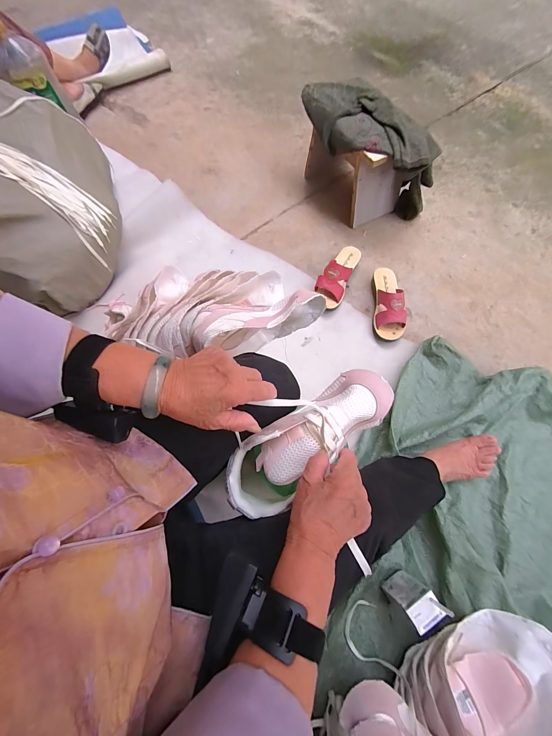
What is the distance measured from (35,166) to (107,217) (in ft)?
0.604

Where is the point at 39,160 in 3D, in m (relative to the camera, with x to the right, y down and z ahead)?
(-0.613, -0.537, 0.751)

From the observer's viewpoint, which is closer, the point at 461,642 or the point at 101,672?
the point at 101,672

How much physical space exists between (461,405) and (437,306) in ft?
0.994

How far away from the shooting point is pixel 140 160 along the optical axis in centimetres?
110.1

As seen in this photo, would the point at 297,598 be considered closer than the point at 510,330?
Yes

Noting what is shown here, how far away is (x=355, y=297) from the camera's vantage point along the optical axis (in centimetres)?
85.1

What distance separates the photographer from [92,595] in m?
0.177

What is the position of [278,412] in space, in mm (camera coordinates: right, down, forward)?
(3, 60, 392)

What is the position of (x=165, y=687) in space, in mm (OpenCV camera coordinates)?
(-86, 249, 226)

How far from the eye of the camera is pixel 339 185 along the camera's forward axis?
0.989 meters

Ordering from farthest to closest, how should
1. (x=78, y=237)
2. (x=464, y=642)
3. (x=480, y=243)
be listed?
(x=480, y=243) > (x=78, y=237) > (x=464, y=642)

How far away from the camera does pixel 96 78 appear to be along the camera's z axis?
117.7 centimetres

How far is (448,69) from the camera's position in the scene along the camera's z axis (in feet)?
4.050

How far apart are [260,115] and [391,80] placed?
0.608m

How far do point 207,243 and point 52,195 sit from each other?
0.405 meters

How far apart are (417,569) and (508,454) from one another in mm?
332

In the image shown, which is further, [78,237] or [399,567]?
[78,237]

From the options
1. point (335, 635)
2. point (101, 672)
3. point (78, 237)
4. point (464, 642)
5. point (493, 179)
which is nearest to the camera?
point (101, 672)

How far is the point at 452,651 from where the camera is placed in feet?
1.597

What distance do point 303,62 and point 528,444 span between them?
1717 millimetres

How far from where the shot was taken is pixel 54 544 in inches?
6.24

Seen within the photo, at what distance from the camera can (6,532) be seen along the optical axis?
15.0 cm
